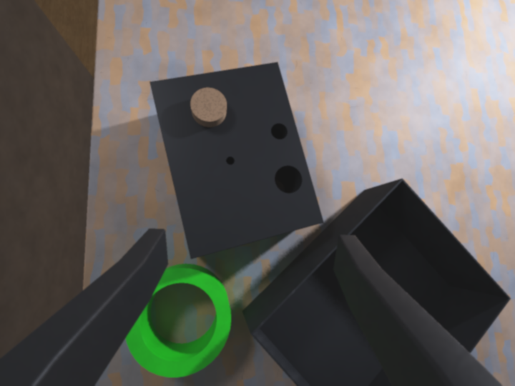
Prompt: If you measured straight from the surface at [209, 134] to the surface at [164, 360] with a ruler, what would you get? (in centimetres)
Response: 23.2

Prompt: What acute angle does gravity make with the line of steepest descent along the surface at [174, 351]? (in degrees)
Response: 0

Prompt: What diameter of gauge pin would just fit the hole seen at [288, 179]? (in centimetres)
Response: 3.0

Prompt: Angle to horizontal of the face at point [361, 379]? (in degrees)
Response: 0

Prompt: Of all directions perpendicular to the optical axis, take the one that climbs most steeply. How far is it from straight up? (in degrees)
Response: 78

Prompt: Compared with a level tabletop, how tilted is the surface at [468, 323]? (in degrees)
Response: 90

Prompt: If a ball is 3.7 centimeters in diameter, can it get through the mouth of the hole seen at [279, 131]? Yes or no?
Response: No

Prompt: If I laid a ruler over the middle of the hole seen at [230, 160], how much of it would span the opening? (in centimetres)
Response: 0.9

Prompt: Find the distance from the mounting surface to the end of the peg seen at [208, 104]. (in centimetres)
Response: 1.5

